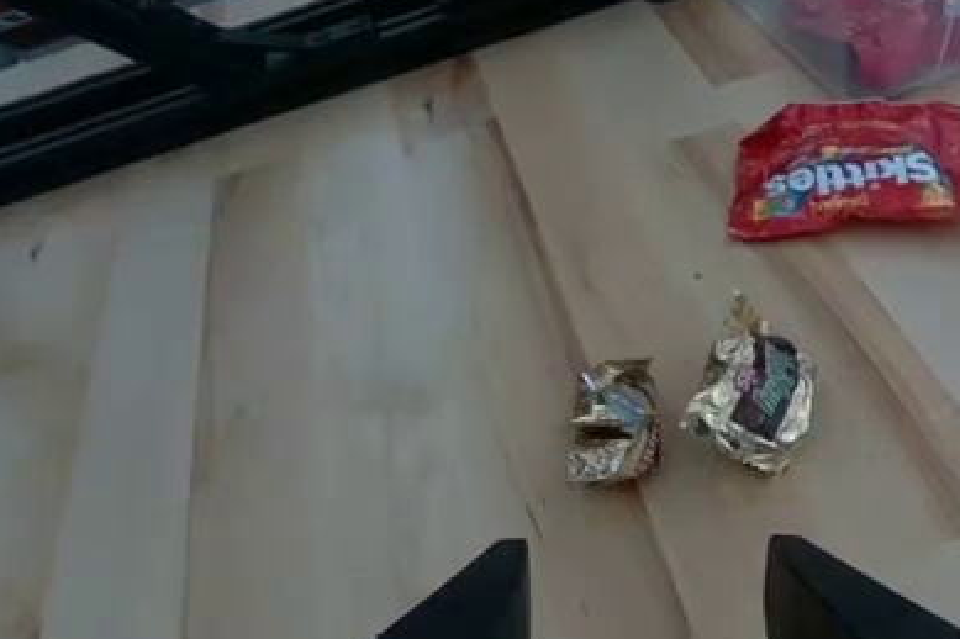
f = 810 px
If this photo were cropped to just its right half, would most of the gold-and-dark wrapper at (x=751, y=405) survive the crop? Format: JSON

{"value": "yes"}

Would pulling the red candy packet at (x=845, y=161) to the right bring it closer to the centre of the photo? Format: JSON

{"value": "no"}

